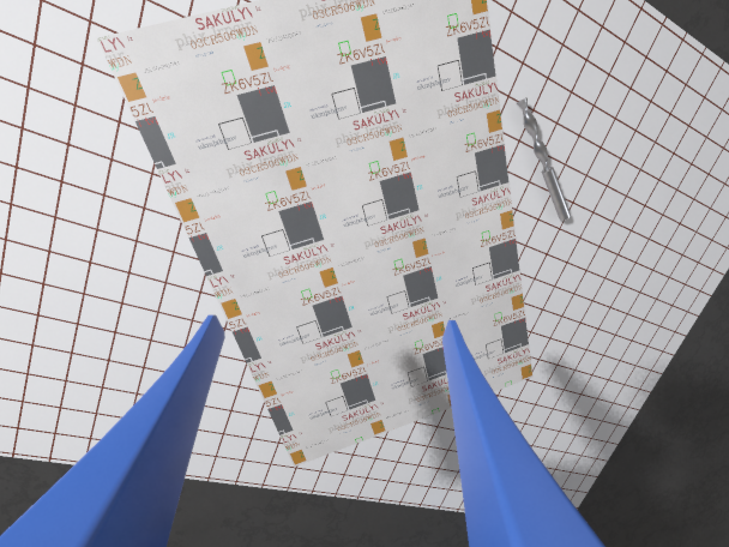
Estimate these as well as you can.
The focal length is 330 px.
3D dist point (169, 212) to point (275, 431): 17.0 centimetres
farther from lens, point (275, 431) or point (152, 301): point (275, 431)
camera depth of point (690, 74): 23.0 centimetres
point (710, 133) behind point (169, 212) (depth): 5.2 centimetres
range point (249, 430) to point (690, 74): 40.3 centimetres
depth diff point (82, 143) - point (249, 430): -6.8 centimetres
